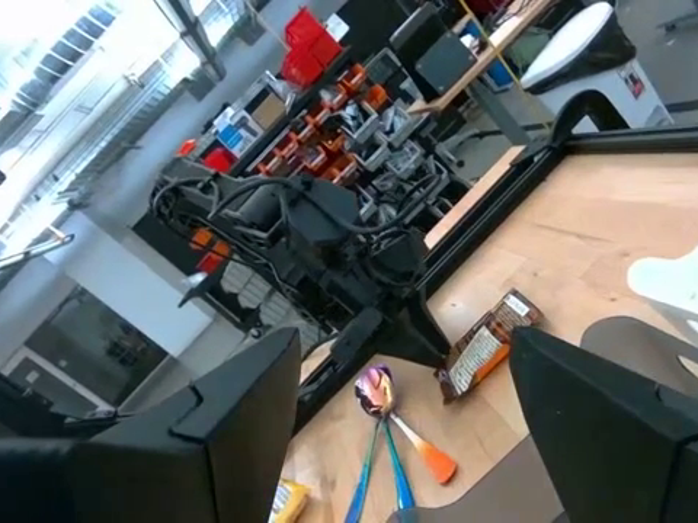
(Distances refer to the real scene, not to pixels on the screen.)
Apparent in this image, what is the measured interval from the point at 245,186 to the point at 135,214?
192.89 inches

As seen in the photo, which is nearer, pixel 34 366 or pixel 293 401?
pixel 293 401

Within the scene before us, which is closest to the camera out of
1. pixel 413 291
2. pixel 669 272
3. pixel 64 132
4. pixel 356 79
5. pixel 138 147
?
pixel 669 272

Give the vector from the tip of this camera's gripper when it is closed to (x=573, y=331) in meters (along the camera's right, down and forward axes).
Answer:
(0.177, 0.040, 0.281)

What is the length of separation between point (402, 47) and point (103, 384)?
4795 mm

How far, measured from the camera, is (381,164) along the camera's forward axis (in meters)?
2.25

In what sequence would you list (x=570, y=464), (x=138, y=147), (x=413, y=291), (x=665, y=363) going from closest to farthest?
1. (x=570, y=464)
2. (x=665, y=363)
3. (x=413, y=291)
4. (x=138, y=147)

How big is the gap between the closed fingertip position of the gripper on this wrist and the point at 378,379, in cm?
43.3

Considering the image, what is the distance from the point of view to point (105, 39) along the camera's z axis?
3683mm

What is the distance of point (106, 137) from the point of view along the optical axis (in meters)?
4.53

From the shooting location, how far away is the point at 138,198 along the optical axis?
4.88 meters

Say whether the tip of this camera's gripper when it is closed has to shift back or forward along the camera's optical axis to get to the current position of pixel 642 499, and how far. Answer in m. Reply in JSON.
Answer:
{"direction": "back", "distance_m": 0.046}

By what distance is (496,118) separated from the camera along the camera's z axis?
8.389 ft

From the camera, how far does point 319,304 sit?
1.948 feet

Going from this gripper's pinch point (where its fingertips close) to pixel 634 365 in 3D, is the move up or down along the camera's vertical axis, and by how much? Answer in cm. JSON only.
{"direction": "down", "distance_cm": 3.9}

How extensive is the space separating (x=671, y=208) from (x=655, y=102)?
6.550 feet

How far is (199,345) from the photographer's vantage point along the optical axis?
5.25 m

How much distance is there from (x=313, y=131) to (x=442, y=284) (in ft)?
5.60

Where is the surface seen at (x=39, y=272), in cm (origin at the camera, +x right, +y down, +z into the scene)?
(-321.7, 11.3, 489.9)

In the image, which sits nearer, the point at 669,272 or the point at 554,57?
the point at 669,272

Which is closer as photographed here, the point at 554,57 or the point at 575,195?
the point at 575,195

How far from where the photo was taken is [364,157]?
224.3cm

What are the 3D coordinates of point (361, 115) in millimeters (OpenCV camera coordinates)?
(58, -682, 2190)

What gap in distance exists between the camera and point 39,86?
358.1 centimetres

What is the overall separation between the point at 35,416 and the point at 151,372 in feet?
16.65

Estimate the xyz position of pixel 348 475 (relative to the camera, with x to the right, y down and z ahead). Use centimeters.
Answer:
(-0.1, 22.6, 49.1)

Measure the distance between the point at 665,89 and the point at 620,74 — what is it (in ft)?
2.29
